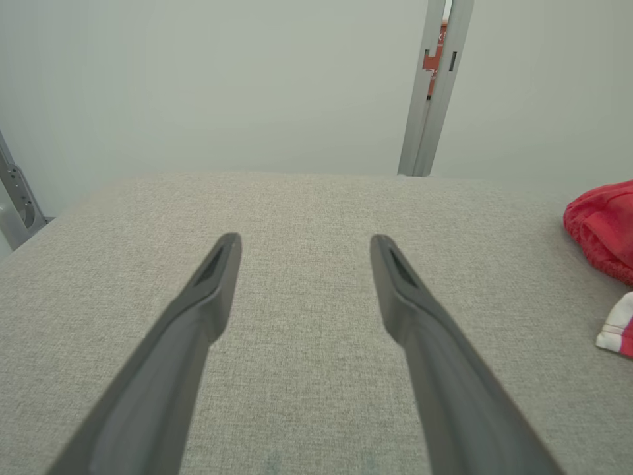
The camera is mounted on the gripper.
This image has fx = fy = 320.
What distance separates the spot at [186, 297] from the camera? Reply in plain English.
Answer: The spot at [186, 297] lies at roughly 0.077 m from the camera.
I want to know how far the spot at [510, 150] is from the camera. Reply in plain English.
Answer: The spot at [510, 150] is at a depth of 0.724 m.
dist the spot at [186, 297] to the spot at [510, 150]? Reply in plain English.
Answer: Measured point to point, the spot at [186, 297] and the spot at [510, 150] are 0.820 m apart.
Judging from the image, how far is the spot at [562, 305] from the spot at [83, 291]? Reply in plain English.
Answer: The spot at [562, 305] and the spot at [83, 291] sit about 0.378 m from each other.
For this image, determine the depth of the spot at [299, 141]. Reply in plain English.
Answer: In this image, the depth of the spot at [299, 141] is roughly 0.715 m.
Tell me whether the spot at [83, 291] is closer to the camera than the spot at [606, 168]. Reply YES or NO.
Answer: YES.
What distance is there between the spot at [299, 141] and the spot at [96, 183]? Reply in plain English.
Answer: Between the spot at [299, 141] and the spot at [96, 183], the distance is 0.537 m.
